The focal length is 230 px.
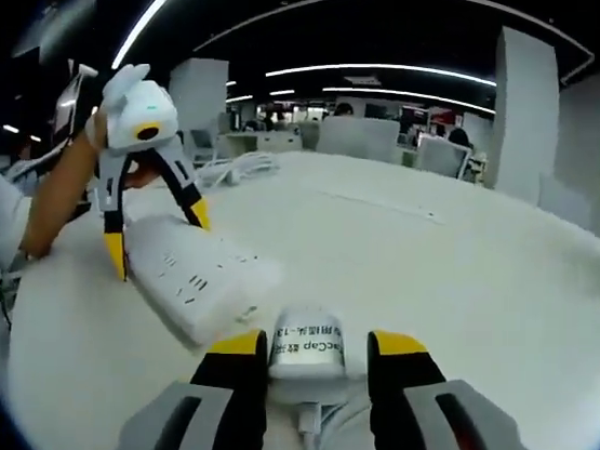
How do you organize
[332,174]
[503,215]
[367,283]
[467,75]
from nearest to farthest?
[367,283] → [503,215] → [332,174] → [467,75]

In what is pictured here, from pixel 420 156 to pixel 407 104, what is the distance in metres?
3.620

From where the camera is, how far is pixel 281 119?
4.712m

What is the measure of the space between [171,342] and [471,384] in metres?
0.202

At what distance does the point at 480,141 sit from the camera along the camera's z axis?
331.4cm

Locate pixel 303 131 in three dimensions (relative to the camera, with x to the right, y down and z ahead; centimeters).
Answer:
(2.1, -93.8, 215.7)

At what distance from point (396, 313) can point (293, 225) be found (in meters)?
0.179

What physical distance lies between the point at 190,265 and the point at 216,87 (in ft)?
17.378

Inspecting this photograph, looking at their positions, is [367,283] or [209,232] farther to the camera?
[209,232]

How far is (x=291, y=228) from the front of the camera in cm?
29.1

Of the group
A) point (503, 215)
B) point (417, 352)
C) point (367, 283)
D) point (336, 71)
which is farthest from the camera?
point (336, 71)

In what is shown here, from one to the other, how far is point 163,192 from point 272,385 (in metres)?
0.522

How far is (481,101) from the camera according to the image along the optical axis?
9.922 feet

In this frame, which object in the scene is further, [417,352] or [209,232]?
[209,232]

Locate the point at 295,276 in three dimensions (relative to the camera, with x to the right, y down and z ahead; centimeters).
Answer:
(-0.4, 4.6, 20.1)

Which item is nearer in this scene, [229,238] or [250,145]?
[229,238]

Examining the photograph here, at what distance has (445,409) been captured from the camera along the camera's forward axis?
3.7 cm

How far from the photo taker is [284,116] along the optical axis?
4.763 m

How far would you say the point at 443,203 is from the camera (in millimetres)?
412

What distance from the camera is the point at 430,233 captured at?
0.282 m

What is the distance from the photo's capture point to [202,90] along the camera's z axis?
3.906 metres

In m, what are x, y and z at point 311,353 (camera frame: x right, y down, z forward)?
(0.004, 0.053, 0.084)

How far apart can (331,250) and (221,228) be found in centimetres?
14.8
